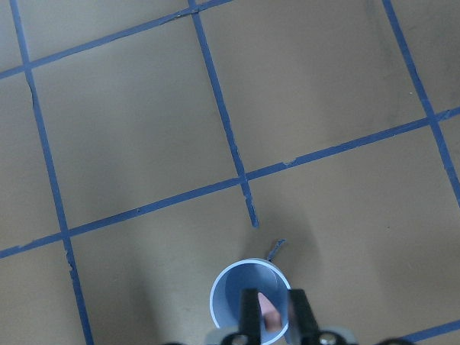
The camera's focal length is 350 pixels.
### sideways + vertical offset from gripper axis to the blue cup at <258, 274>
right by 2 mm, then down by 70 mm

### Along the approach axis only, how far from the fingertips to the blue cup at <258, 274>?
242 mm

